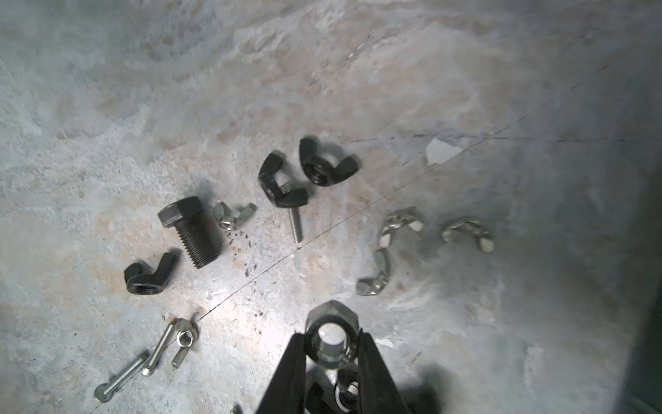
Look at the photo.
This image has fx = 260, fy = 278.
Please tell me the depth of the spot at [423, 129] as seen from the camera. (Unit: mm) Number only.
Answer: 158
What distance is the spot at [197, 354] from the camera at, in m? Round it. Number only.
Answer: 0.17
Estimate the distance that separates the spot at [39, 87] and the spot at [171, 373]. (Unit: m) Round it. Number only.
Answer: 0.22
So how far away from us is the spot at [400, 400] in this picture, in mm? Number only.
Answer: 66
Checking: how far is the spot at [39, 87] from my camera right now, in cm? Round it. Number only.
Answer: 18
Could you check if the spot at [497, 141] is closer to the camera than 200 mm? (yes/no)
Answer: yes
